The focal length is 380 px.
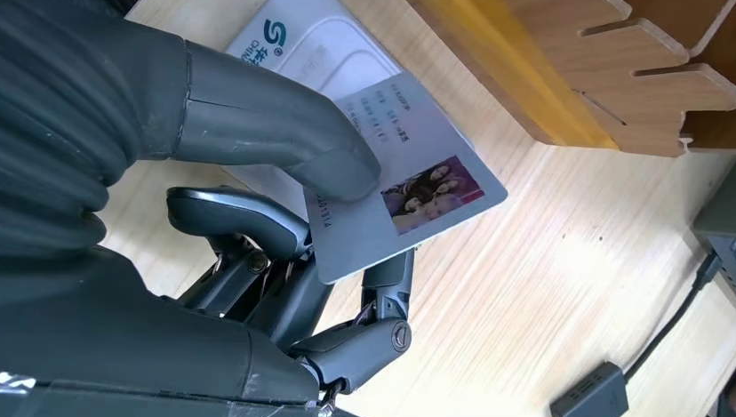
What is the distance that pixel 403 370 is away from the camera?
0.828 feet

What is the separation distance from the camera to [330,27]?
7.12 inches

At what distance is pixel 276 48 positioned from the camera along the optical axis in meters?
0.18

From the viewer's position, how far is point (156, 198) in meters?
0.20

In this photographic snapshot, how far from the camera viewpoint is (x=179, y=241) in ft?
0.67

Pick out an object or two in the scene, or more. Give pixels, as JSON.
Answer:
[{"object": "ID card", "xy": [409, 187]}]
